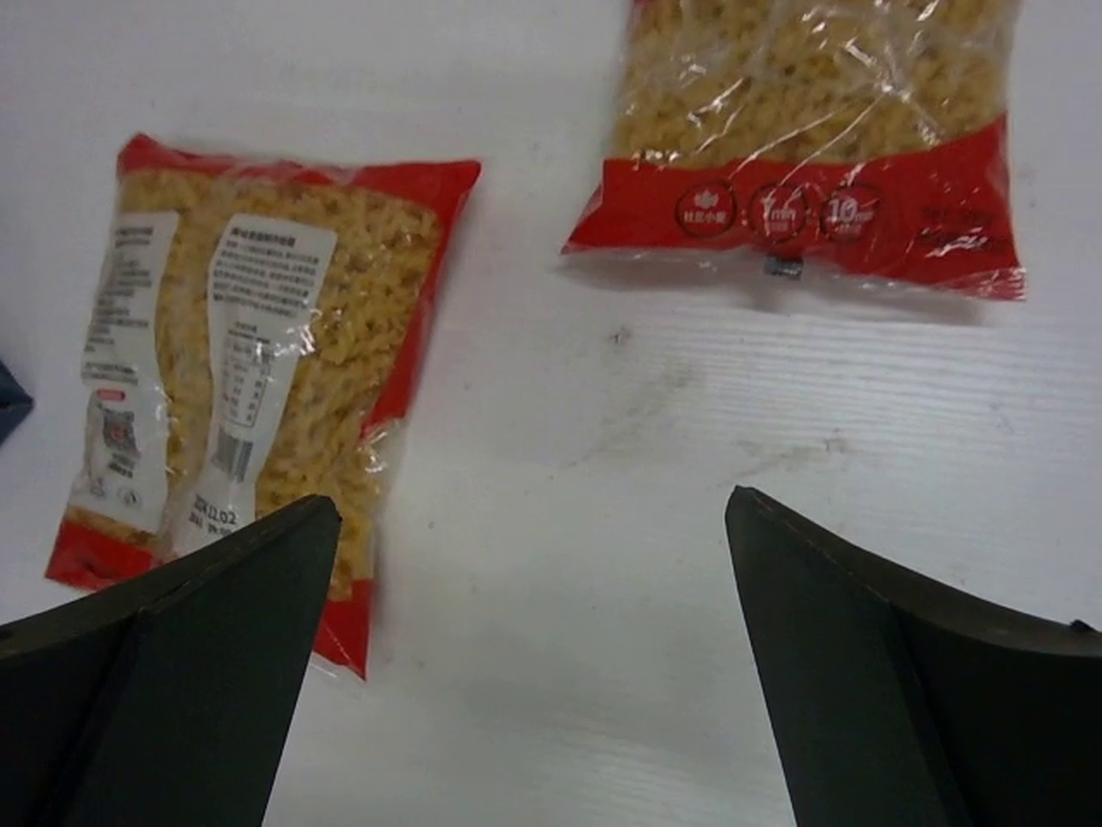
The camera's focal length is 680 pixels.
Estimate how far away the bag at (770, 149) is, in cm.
23.8
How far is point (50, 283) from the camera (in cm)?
35.8
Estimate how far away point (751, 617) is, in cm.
13.4
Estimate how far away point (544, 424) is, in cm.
29.4
